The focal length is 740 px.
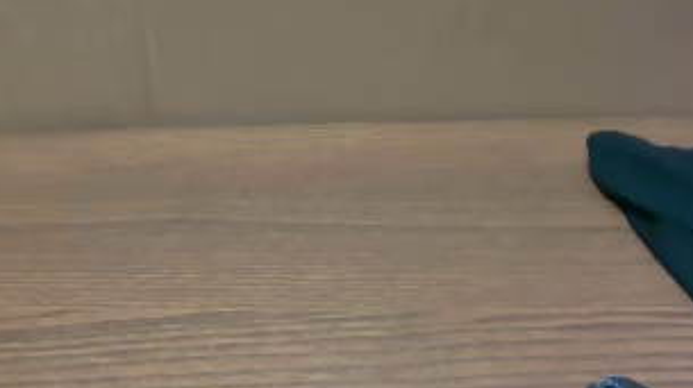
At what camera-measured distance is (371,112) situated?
2.099 feet

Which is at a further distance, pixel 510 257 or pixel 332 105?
pixel 332 105

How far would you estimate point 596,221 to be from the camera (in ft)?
1.639

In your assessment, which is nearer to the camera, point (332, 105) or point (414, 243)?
point (414, 243)

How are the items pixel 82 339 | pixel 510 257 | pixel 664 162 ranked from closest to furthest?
1. pixel 82 339
2. pixel 510 257
3. pixel 664 162

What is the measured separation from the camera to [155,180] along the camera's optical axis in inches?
21.73

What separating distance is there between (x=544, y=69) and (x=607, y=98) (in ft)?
0.194

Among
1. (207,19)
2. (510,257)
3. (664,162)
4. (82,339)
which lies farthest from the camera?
(207,19)

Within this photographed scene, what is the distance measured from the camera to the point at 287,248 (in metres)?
0.471

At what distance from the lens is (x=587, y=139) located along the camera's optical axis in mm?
585

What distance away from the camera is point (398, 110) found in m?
0.639

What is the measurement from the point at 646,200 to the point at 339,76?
24.9 centimetres

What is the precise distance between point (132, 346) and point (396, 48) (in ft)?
1.112

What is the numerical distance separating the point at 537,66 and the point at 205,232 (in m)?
0.311

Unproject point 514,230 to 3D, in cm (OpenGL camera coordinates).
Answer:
(10.4, -2.2, -49.1)

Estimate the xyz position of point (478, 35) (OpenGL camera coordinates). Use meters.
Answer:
(0.104, 0.129, -0.610)

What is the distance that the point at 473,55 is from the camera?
61.8cm

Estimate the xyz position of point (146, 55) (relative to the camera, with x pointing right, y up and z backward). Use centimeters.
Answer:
(-17.1, 11.9, -60.9)

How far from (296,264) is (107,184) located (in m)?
0.181

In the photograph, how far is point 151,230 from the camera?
1.604ft

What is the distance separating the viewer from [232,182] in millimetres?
548

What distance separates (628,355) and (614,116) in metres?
0.304

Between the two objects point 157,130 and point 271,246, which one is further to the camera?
point 157,130
